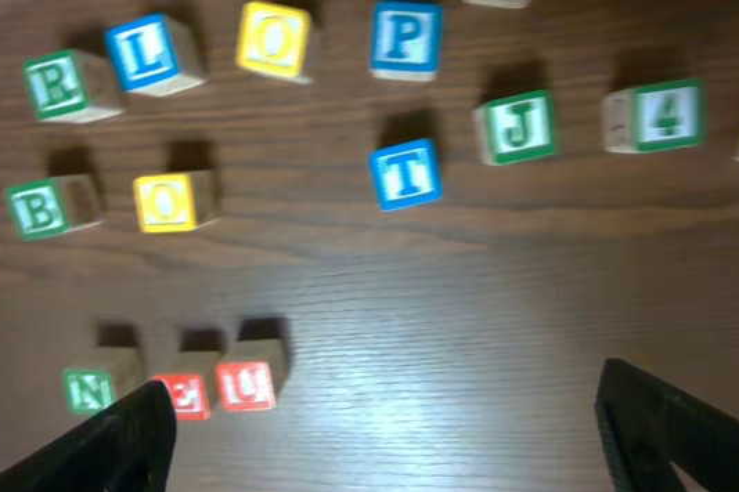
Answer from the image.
Question: With only rightward moves allowed in the camera's view, which of the small wooden cube seen at (54,202) or the yellow cube seen at (175,198) should be moved to close the gap between them?
Answer: The small wooden cube

Question: If the small wooden cube seen at (54,202) tows the yellow cube seen at (175,198) behind it, which way is the pair heading in the image, right or left?
Answer: Left

